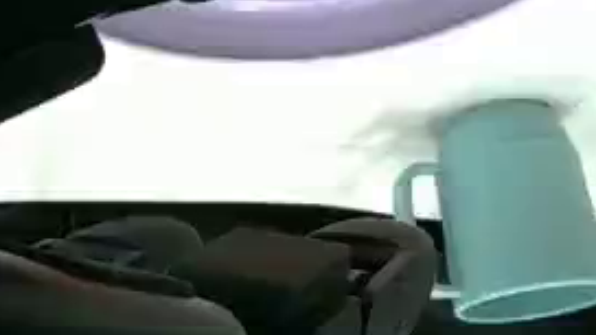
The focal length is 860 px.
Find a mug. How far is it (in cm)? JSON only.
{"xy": [526, 252], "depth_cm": 39.5}
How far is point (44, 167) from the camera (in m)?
0.44
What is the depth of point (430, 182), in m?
0.46
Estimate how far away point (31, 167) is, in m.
0.44
